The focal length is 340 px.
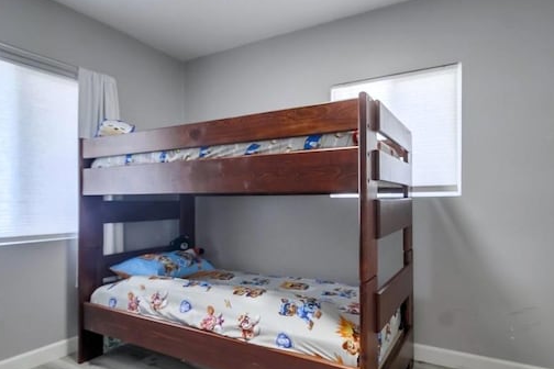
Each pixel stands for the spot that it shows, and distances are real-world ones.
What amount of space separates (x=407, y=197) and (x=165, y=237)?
6.79 feet

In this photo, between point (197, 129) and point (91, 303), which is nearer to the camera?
point (197, 129)

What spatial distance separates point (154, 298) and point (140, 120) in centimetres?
164

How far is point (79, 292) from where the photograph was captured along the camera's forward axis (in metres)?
2.26

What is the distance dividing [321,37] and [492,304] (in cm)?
221

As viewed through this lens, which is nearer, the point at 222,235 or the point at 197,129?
the point at 197,129

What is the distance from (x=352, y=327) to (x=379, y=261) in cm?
103

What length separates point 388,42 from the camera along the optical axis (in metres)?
2.46

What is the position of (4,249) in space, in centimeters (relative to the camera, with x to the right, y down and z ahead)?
(-168, 41, 203)

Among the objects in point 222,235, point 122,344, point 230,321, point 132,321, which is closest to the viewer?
point 230,321

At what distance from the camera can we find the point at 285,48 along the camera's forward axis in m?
2.86

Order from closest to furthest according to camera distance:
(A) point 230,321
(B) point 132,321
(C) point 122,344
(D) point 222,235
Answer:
(A) point 230,321, (B) point 132,321, (C) point 122,344, (D) point 222,235

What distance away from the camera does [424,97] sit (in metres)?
2.39

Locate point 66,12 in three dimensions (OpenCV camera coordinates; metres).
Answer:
(-1.49, -1.21, 2.43)

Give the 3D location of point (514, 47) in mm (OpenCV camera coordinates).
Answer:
(1414, -809, 2108)

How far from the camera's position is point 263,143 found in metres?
1.64

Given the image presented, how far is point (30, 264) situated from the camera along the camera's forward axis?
2149 millimetres

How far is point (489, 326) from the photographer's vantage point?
2.08 metres

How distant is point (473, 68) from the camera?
221 cm

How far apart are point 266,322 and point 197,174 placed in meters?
0.83

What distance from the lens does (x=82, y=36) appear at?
2522 millimetres

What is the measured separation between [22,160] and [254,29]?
1925mm

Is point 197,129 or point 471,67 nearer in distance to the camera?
point 197,129
